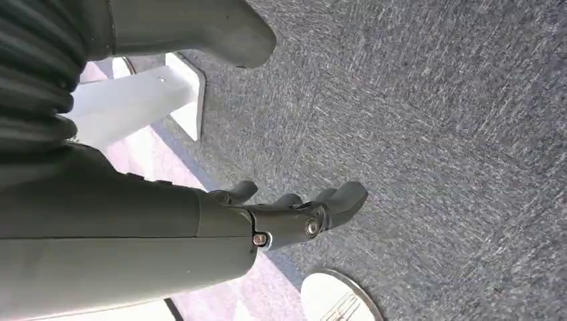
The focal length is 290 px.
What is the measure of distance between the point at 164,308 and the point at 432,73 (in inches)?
102.30

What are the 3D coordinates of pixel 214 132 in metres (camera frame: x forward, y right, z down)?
(1.145, -0.273, -0.120)

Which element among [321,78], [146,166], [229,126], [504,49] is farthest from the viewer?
[146,166]

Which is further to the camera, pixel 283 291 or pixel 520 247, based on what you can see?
pixel 283 291

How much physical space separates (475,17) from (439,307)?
62.6cm

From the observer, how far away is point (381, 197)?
701 mm

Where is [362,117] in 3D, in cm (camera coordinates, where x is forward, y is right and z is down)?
(66.9, 18.3, -10.4)

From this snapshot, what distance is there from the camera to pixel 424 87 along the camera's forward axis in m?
0.554

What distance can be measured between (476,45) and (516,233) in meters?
0.343

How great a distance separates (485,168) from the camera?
1.720ft

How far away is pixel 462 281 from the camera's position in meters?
0.624

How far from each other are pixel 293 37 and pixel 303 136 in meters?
0.261

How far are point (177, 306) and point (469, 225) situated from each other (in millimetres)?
2503

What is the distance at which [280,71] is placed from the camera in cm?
80.0

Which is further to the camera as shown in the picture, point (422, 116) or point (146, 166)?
point (146, 166)

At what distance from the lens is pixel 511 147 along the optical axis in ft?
1.596

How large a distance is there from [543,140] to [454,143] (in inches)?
5.05

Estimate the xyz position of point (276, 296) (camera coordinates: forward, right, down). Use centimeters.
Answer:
(121.8, -2.9, 56.7)

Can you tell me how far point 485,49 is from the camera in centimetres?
47.0

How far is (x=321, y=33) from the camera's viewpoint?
26.51 inches

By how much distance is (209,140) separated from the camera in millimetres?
1191

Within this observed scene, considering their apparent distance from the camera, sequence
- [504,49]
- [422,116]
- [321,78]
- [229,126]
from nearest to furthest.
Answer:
[504,49]
[422,116]
[321,78]
[229,126]

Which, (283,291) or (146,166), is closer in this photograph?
(283,291)
